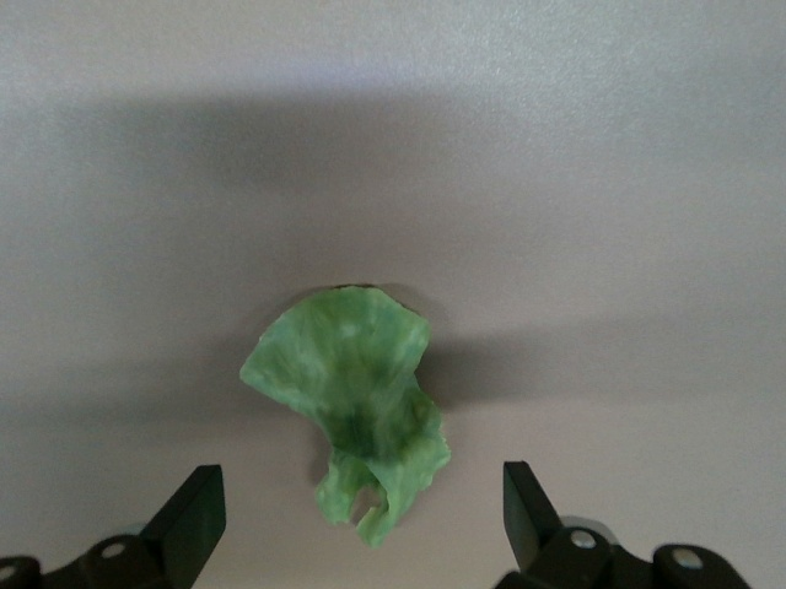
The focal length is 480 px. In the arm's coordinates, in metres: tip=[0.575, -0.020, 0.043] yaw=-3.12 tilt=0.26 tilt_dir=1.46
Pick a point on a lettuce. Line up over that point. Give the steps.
Lettuce: pixel (356, 411)
Going straight down, the gripper lands at: (369, 424)
Gap right in the image ≈ -0.006 m
Gap up in the image ≈ 0.005 m
Image right, in the arm's axes = (cos(yaw), sin(yaw)) = (cos(-3.12), sin(-3.12)) = (-1.000, -0.022)
Image up, in the arm's axes = (-sin(yaw), cos(yaw)) = (0.022, -1.000)
Move = gap right × image right + gap up × image up = -0.006 × (-1.000, -0.022) + 0.005 × (0.022, -1.000) = (0.006, -0.005) m
Target = tip + move = (0.575, -0.020) + (0.006, -0.005) = (0.581, -0.025) m
Distance to move = √(0.006² + (-0.005)²) = 0.008 m
Already lined up (within 0.02 m)? 0.008 < 0.02, so yes
